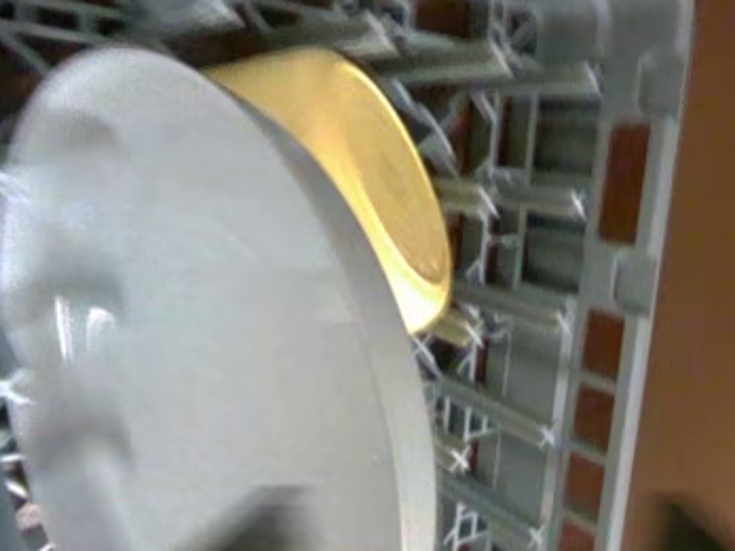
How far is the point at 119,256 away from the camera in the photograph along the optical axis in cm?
22.0

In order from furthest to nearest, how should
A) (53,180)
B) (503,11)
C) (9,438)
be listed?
(503,11), (9,438), (53,180)

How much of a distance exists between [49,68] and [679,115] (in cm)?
25.4

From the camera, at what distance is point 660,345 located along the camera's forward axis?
1.594 ft

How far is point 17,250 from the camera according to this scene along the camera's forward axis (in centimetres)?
24.4

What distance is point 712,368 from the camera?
45.0cm

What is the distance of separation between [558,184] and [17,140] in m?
0.239

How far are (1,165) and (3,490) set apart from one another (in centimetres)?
11.2

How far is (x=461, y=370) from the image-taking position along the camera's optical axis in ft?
1.292

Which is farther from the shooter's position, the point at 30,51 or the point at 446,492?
the point at 446,492

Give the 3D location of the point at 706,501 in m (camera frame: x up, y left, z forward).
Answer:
(-0.159, -0.237, 0.451)

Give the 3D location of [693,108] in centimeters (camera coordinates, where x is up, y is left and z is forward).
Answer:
(12.2, -23.7, 47.0)

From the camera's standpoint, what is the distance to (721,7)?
1.492 feet

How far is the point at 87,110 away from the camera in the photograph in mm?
203

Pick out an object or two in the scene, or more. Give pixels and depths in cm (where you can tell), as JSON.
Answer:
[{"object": "yellow bowl", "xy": [362, 169], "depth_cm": 24.3}, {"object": "pale plate", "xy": [197, 359]}]

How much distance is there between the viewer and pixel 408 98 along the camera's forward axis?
0.320 metres

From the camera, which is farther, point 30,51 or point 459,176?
point 459,176

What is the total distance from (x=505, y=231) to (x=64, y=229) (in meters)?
0.225
